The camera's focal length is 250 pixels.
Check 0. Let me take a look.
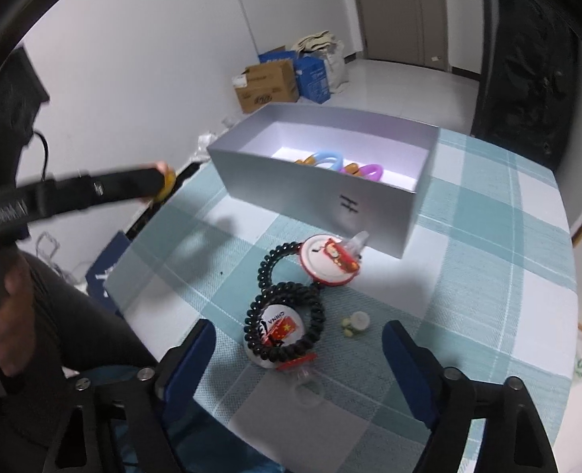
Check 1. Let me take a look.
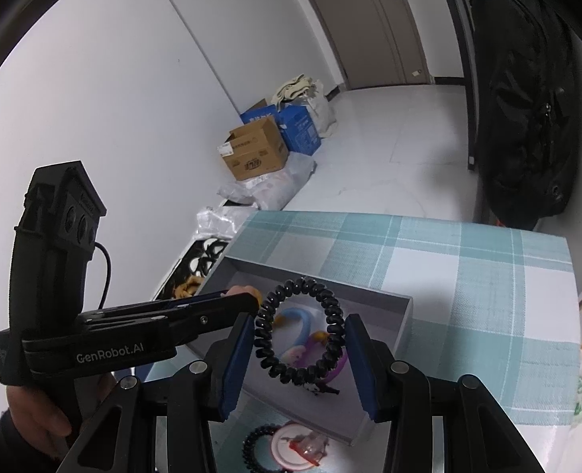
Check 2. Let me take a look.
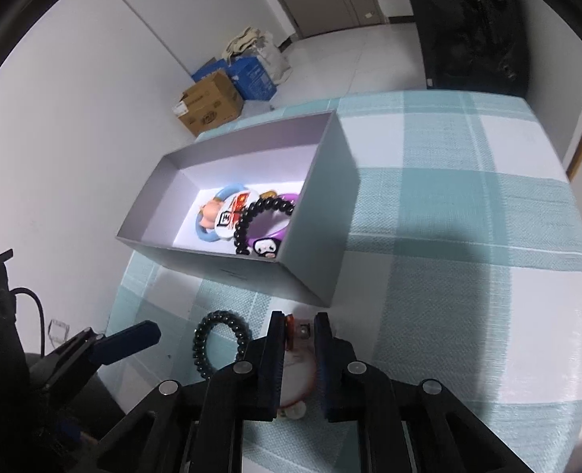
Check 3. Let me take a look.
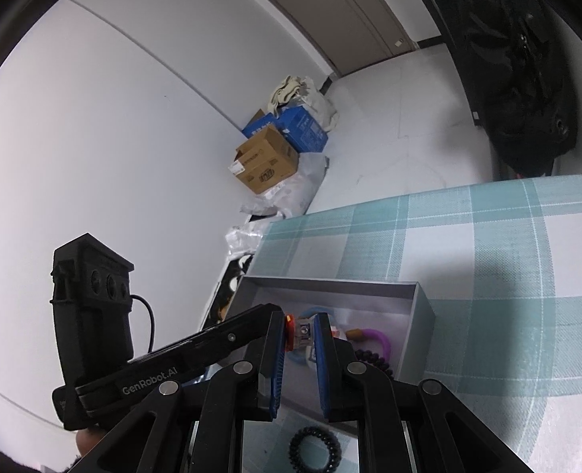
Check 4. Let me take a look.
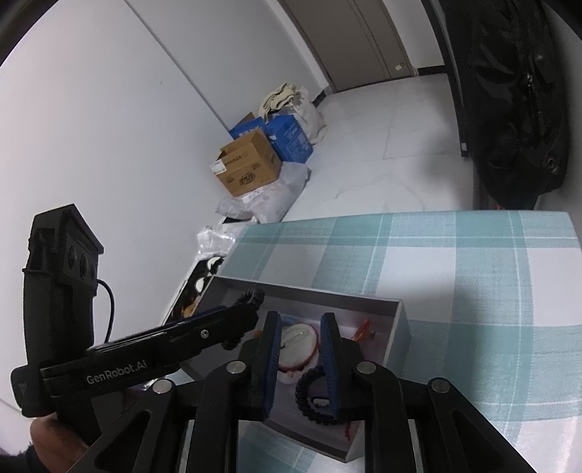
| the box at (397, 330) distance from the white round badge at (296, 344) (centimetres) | 8.9 |
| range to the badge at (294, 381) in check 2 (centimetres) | 11.2 |
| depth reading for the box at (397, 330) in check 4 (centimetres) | 12.1 |
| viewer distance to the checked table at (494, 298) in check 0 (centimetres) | 12.5 |
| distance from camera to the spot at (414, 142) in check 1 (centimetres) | 111.0 |
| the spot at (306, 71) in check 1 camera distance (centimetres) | 171.7 |
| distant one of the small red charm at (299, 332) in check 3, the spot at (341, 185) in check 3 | spot at (341, 185) in check 3 |
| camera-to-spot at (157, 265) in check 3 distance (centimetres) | 93.8 |
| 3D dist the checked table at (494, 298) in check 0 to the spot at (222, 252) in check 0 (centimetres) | 22.0 |
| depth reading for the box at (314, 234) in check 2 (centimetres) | 11.3 |
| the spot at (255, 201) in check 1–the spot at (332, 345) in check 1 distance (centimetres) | 101.8 |
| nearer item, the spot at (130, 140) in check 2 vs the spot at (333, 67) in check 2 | spot at (130, 140) in check 2 |
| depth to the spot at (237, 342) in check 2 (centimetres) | 14.5 |
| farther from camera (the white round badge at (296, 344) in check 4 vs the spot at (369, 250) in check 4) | spot at (369, 250) in check 4 |
